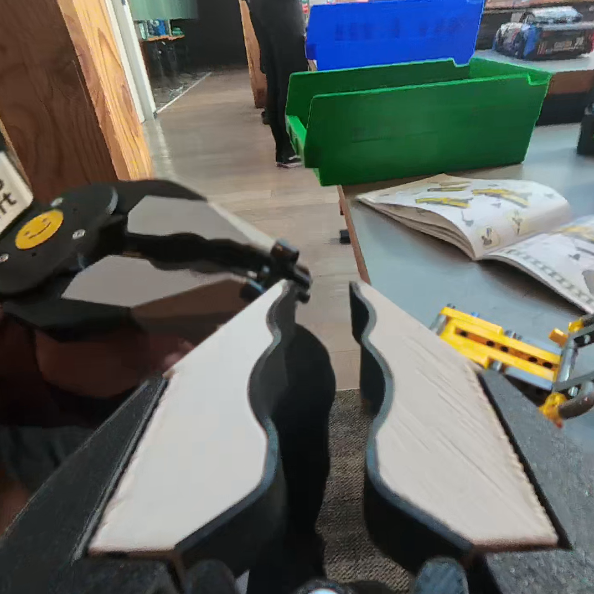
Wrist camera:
viewer distance to pixel 375,438 ... 3.0 inches
viewer distance to pixel 417,251 ... 15.5 inches
viewer distance to pixel 331,323 ... 58.7 inches
viewer distance to pixel 143,306 ... 6.9 inches
viewer distance to pixel 559,447 ... 2.9 inches
viewer distance to pixel 468,30 ... 29.7 inches
pixel 385,23 distance to camera ... 29.9 inches
pixel 385,23 → pixel 559,447 length ... 33.0 inches
